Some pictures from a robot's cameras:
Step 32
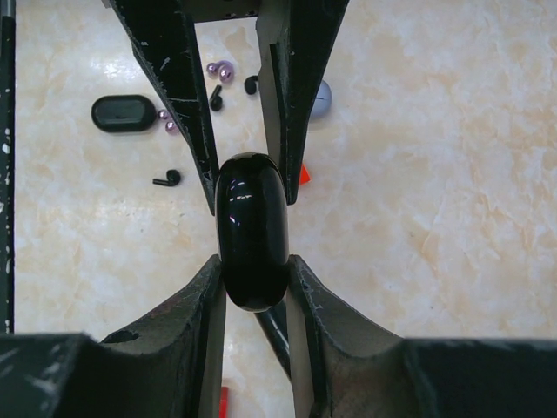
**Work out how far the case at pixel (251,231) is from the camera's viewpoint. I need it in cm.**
Approximately 11.6 cm.

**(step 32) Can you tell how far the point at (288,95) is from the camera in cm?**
Approximately 12.2 cm.

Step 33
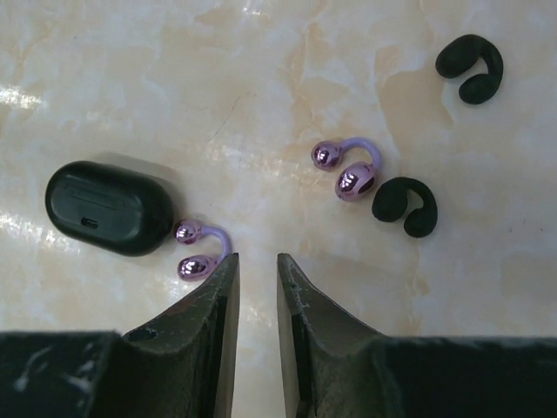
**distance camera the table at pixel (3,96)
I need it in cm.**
Approximately 20.8 cm.

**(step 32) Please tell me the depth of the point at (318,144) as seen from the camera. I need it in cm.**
Approximately 43.2 cm.

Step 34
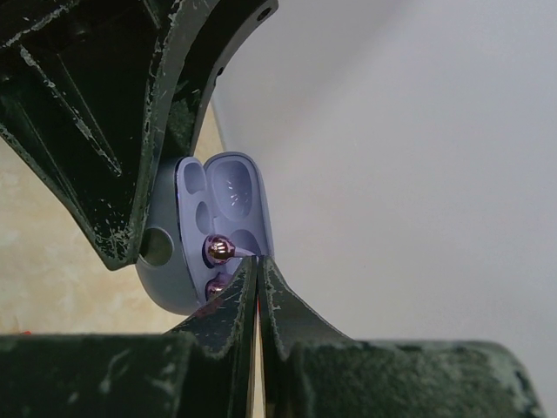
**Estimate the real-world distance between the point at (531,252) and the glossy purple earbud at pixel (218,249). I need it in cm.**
Approximately 50.8 cm.

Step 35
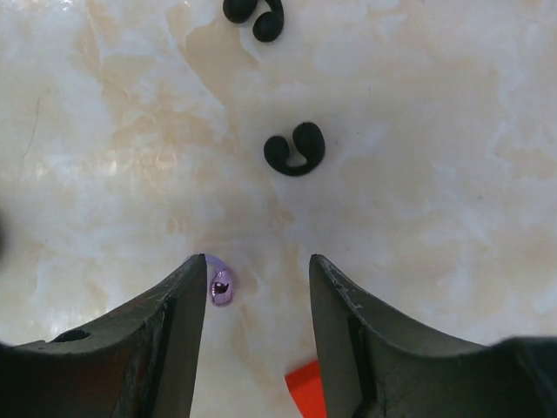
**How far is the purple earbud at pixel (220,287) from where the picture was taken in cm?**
Approximately 17.7 cm.

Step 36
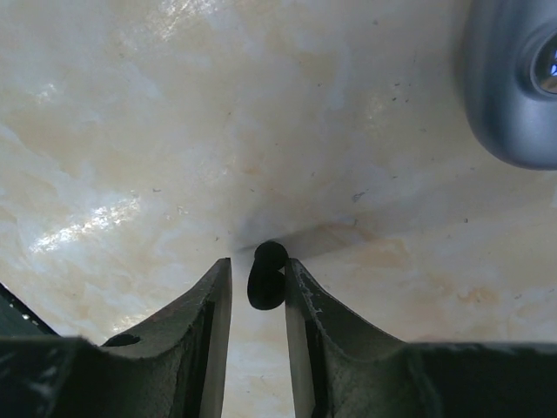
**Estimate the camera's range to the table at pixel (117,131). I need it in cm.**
Approximately 13.0 cm.

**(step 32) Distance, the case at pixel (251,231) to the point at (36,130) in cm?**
Approximately 39.1 cm.

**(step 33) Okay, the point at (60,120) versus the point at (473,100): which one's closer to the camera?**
The point at (473,100).

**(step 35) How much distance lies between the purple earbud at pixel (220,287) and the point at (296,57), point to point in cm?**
Approximately 11.1 cm.

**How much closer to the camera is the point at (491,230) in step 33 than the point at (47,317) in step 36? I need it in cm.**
3.8 cm.

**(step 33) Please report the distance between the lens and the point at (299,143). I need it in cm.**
Approximately 17.3 cm.

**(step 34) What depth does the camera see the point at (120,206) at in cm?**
Approximately 13.0 cm.

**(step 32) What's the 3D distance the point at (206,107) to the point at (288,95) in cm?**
Approximately 2.7 cm.

